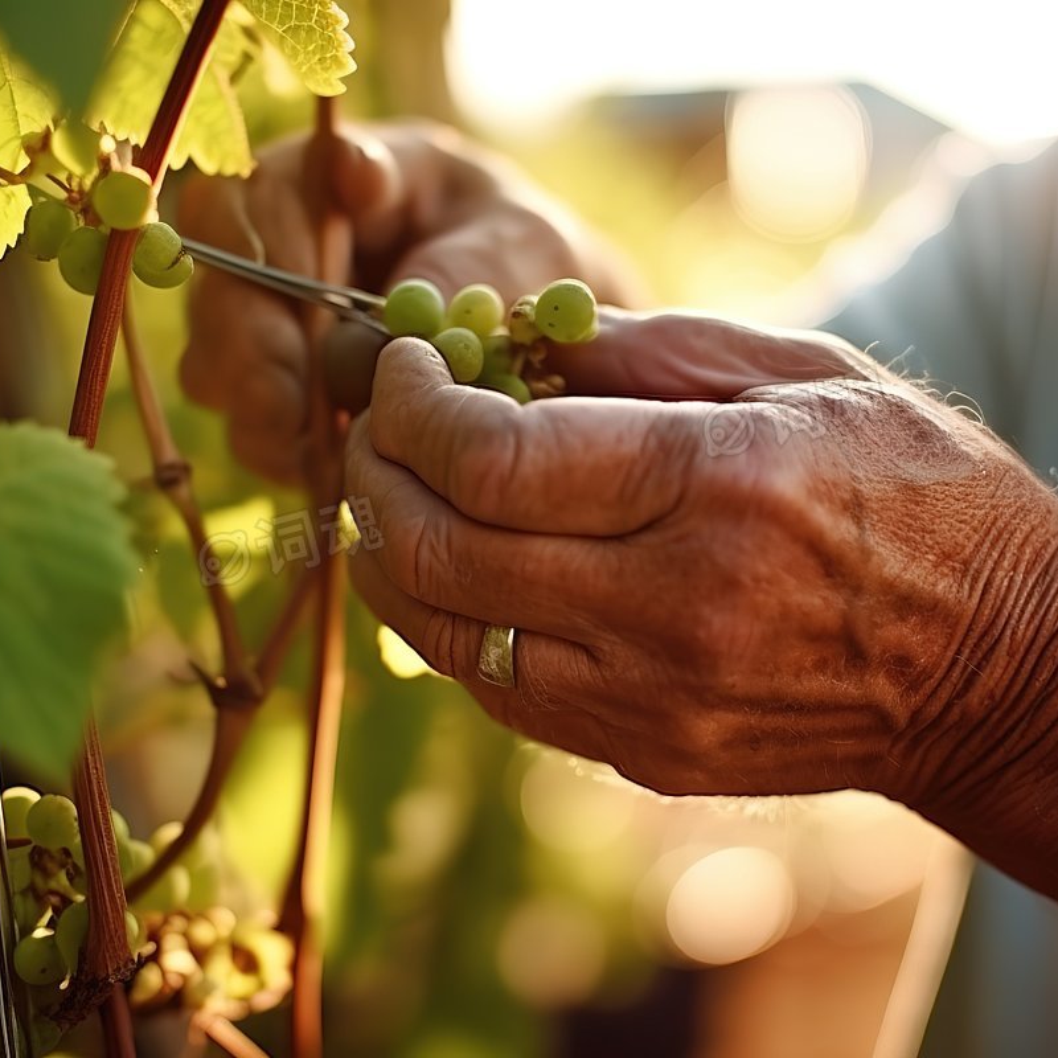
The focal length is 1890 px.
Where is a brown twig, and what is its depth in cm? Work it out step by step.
Pixel: (187, 509)
Edge pixels: (127, 303), (250, 702)
Size in the image = sqrt((250 - 127)^2 + (702 - 303)^2) = 418 px
Real size: about 8.6 cm
Distance = focal length * real size / size in the image = 1890 * 8.6 / 418 = 38.9 cm
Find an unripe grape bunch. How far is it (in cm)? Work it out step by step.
Pixel: (468, 336)
Edge pixels: (322, 356), (595, 320)
Size in the image = sqrt((595 - 322)^2 + (356 - 320)^2) = 275 px
Real size: about 5.7 cm
Distance = focal length * real size / size in the image = 1890 * 5.7 / 275 = 39.2 cm
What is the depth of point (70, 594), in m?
0.256
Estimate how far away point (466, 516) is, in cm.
38.3
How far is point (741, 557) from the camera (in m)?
0.377
